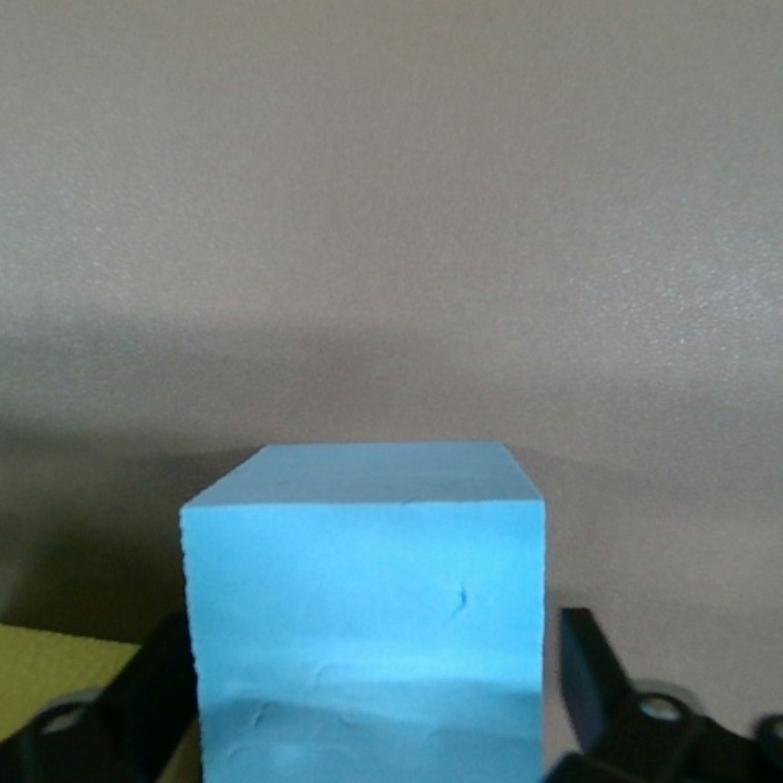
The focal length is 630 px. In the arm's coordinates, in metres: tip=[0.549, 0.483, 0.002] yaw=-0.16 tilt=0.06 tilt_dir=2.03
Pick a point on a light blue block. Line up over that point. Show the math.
Light blue block: pixel (367, 612)
Going straight down, the gripper lands at: (381, 623)
Error right in the picture ≈ 0.003 m
Error up in the picture ≈ 0.028 m
Picture right, in the arm's axes = (cos(yaw), sin(yaw)) = (cos(-0.16), sin(-0.16)) = (0.987, -0.159)
Picture up, in the arm's axes = (-sin(yaw), cos(yaw)) = (0.159, 0.987)
Move = error right × picture right + error up × picture up = 0.003 × (0.987, -0.159) + 0.028 × (0.159, 0.987) = (0.007, 0.027) m
New position = tip + move = (0.549, 0.483) + (0.007, 0.027) = (0.556, 0.510) m
Length of the move = √(0.007² + 0.027²) = 0.028 m
Lined up before moving (within 0.02 m)? 0.028 ≥ 0.02, so no
